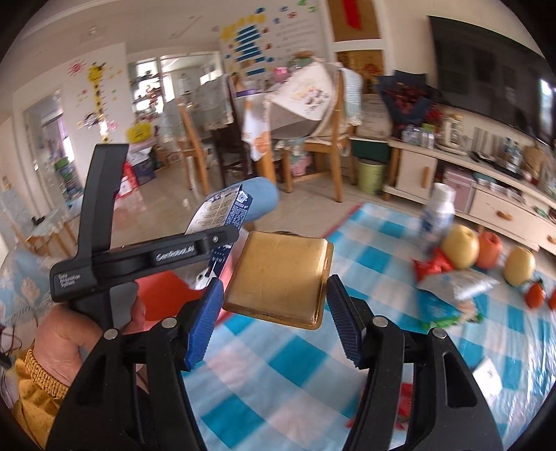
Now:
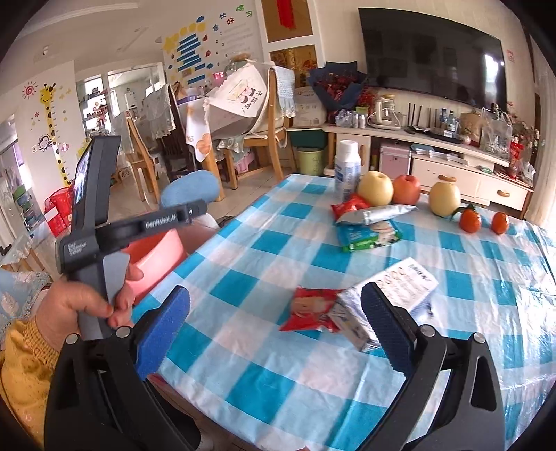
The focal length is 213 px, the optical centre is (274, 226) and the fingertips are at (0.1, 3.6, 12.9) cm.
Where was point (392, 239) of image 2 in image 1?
[471, 319]
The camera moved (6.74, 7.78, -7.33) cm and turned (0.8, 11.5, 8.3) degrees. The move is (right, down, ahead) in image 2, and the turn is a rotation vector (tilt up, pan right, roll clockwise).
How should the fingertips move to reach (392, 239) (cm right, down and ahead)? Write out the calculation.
Same point in image 1: (471, 319)
Lens distortion: too large to triangulate
Depth: about 31.3 cm
Right of the camera: about 19.5 cm
Down from the camera: about 2.1 cm
From the fingertips = (right, down, depth) - fingertips = (19.5, 2.1, 31.3) - (0.1, 3.6, 12.9) = (19.4, -1.5, 18.4) cm
Between the fingers? no
